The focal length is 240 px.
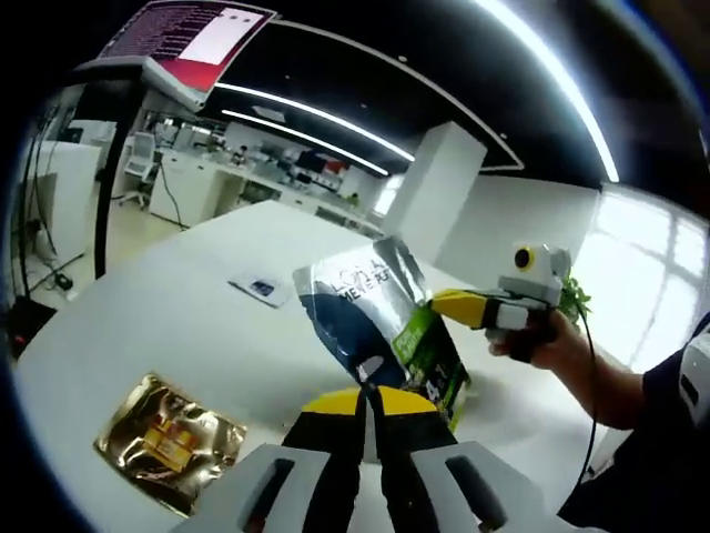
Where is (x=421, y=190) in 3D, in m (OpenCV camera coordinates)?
(0.708, -1.153, 2.847)

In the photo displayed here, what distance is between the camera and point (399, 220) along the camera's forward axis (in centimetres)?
302.2

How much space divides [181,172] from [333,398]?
2838 millimetres

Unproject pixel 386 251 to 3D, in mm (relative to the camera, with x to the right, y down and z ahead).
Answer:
(15, -21, 175)

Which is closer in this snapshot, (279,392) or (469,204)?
(279,392)

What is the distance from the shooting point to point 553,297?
20.4 cm

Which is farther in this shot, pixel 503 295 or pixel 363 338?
pixel 503 295

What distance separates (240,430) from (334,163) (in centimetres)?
569.0

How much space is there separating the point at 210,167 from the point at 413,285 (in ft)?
8.491

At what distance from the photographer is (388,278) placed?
16.3cm

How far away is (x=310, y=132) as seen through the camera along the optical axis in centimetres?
458.1

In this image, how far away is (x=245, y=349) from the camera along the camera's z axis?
0.466ft

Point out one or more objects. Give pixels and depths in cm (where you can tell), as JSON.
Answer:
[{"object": "small card", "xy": [262, 288], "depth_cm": 22.7}, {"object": "gold sachet", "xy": [169, 441]}]

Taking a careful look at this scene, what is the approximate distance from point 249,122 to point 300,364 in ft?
20.275

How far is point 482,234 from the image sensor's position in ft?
11.312

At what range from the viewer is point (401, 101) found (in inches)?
109.66

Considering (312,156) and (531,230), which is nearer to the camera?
(531,230)

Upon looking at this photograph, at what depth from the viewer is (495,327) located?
0.193m
